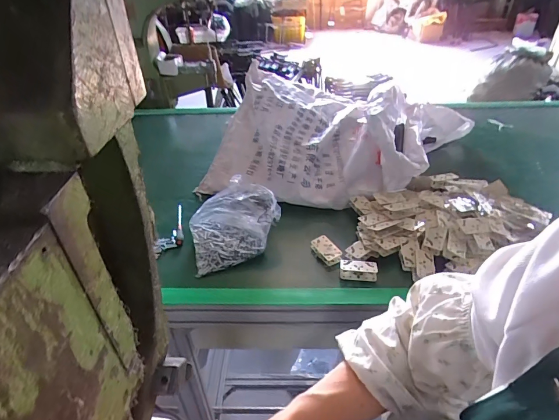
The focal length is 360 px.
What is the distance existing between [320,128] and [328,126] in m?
0.027

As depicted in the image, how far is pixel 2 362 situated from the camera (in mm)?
105

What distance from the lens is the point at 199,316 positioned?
0.764 m

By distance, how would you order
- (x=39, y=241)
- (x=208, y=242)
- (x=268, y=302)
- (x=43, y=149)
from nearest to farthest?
1. (x=39, y=241)
2. (x=43, y=149)
3. (x=268, y=302)
4. (x=208, y=242)

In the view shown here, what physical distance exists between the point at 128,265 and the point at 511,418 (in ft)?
0.852

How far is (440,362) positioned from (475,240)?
0.575m

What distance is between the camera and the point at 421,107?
1240 millimetres

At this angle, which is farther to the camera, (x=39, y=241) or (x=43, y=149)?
(x=43, y=149)

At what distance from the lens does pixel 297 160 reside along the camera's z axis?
1.020 metres

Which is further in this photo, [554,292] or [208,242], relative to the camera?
[208,242]

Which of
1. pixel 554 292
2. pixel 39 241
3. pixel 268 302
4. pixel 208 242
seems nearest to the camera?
pixel 39 241

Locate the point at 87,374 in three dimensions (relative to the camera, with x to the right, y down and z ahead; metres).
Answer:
(-0.080, 0.069, 0.150)

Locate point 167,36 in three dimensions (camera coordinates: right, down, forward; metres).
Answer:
(-0.665, -1.022, 2.111)

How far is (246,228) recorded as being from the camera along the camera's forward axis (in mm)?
867

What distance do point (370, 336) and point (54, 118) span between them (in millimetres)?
344

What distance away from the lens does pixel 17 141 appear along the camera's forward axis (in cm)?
14.8

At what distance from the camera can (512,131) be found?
4.447 ft

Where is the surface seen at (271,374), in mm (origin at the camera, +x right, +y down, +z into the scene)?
(-31, 614, 1332)

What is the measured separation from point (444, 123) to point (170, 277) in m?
1.018

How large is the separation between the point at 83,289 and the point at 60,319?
0.018m

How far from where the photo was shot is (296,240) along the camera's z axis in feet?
3.182

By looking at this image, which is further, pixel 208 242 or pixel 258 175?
pixel 258 175

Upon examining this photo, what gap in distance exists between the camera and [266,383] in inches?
52.13
